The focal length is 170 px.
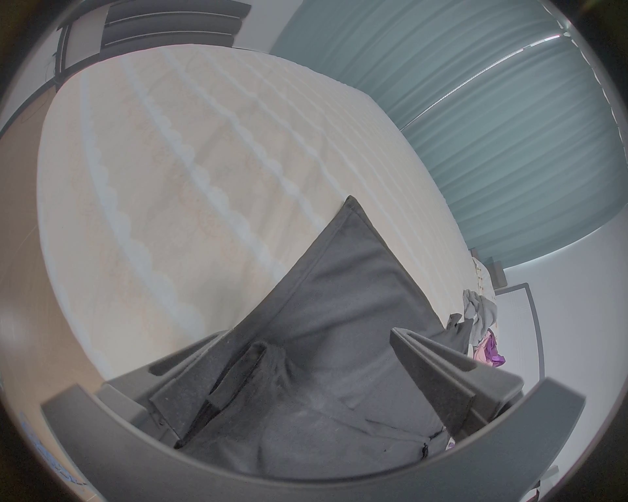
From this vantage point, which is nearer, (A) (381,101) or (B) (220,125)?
(B) (220,125)

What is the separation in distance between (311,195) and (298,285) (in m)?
0.111

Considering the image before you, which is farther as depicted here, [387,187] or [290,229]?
[387,187]

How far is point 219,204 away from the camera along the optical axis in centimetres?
13.1

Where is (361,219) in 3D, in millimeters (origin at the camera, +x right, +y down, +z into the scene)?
(66, -44, 227)

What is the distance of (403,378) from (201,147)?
36.7cm

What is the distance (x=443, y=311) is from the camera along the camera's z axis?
0.340m

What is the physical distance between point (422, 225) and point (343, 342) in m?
0.410

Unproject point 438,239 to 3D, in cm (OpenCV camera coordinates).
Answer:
(41.2, -3.7, 47.8)

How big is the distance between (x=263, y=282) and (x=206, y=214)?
0.073 m

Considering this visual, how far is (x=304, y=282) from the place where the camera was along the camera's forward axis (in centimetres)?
15.2

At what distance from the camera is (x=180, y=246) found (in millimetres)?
104

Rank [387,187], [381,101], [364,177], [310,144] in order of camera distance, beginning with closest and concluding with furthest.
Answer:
[310,144] → [364,177] → [387,187] → [381,101]

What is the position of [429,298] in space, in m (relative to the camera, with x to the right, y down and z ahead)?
(0.246, 0.101, 0.307)

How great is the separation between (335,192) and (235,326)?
20.2 cm

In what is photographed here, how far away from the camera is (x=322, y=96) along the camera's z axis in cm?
35.5

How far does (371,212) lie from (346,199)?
0.220 feet

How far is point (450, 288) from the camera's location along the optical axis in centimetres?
42.5

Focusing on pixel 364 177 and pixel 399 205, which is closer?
pixel 364 177

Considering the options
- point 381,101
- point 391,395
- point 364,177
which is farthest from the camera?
point 381,101

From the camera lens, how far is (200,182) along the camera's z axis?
125mm

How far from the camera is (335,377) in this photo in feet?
0.430

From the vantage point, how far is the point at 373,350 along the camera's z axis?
165 millimetres
